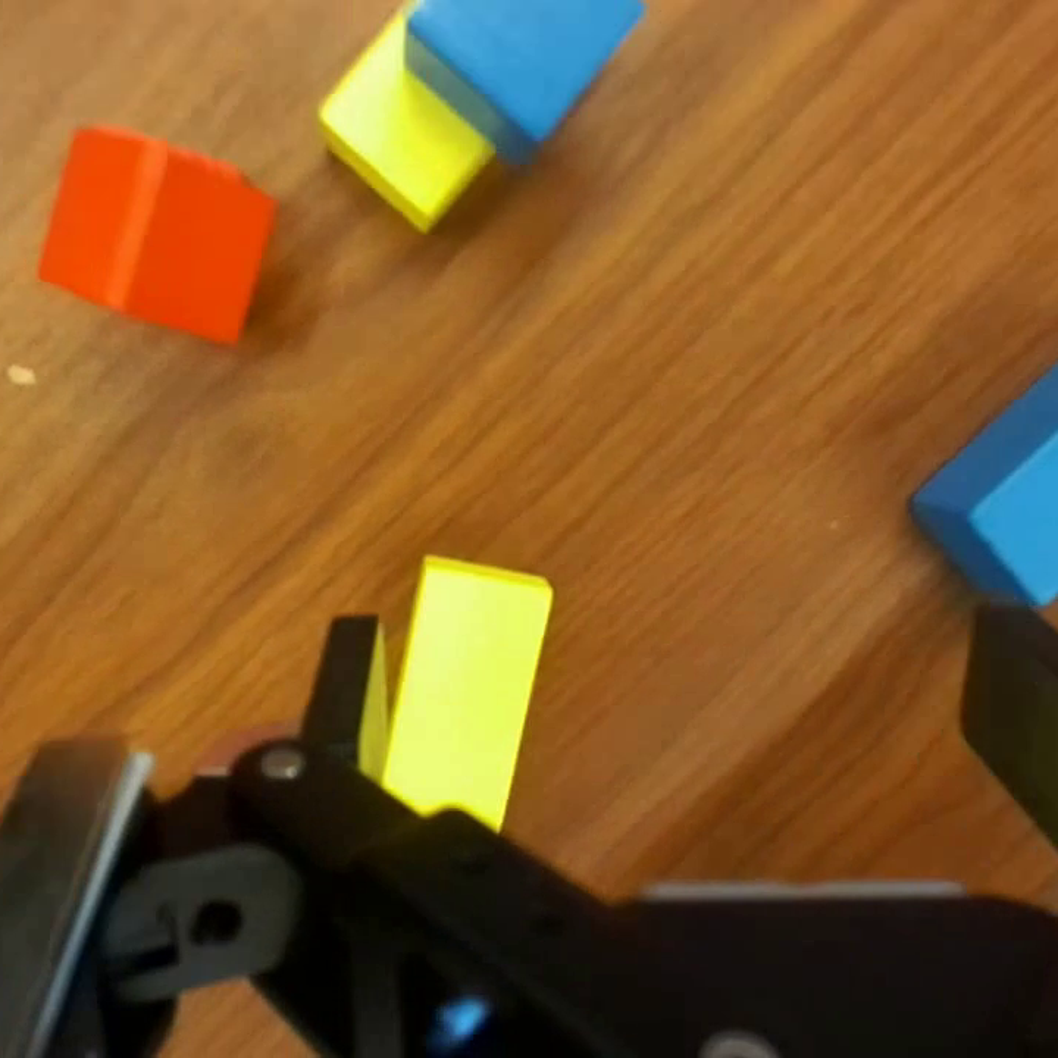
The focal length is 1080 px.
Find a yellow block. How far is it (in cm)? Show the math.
Position in the image: (401, 137)
Edge pixels: (351, 67), (472, 179)
Apparent span = √((472 − 351)² + (179 − 67)²) = 165 px
True span ≈ 3.0 cm
Depth = focal length × true span / apparent span = 1080 × 3.0 / 165 = 19.6 cm
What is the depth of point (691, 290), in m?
0.240
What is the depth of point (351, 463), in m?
0.241
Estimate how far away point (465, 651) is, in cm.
23.1
